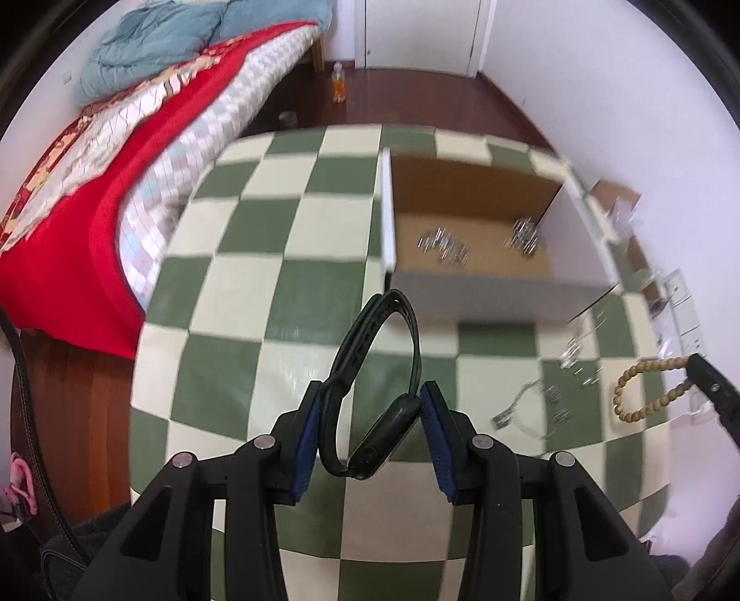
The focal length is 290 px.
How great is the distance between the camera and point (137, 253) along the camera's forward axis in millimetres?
249

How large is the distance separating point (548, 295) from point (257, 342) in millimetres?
219

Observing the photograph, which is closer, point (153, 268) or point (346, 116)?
point (153, 268)

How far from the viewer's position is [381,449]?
10.1 centimetres

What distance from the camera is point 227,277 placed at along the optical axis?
231 millimetres

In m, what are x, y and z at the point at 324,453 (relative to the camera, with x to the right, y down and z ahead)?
(-0.019, 0.057, 0.104)

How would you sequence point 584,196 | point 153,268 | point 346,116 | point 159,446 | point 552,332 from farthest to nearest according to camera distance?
point 346,116, point 584,196, point 153,268, point 552,332, point 159,446

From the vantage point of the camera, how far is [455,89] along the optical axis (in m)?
1.366

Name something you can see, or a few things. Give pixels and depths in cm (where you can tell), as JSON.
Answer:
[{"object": "open white cardboard box", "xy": [471, 241], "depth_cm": 25.0}, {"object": "red blanket", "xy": [92, 208]}, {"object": "black smartwatch", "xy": [374, 384], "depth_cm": 19.7}, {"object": "checkered table", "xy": [231, 361], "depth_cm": 20.0}]

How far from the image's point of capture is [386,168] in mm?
191

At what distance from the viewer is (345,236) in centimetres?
25.1

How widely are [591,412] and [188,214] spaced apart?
0.462 metres

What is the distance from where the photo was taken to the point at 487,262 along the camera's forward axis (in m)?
0.241

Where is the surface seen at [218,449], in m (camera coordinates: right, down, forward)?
(-0.114, 0.101, 0.171)

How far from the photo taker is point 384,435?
10.2 cm

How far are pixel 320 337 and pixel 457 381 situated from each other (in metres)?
0.107

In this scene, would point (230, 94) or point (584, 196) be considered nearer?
point (584, 196)

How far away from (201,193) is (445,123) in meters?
1.280
